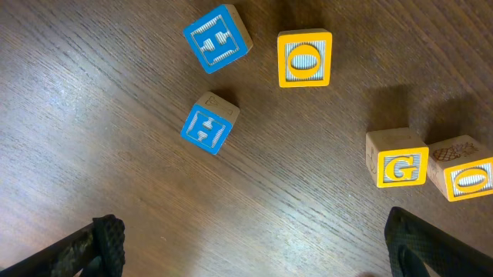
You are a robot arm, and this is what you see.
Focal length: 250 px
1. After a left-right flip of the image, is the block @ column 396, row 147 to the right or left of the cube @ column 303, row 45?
Left
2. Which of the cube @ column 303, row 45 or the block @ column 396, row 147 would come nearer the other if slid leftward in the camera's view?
The block
